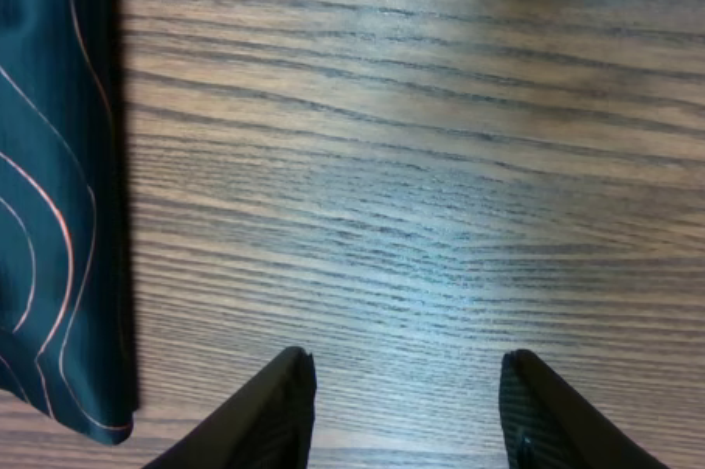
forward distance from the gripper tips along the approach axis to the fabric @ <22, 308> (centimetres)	6
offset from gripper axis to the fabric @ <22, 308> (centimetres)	left: 13, down: 3
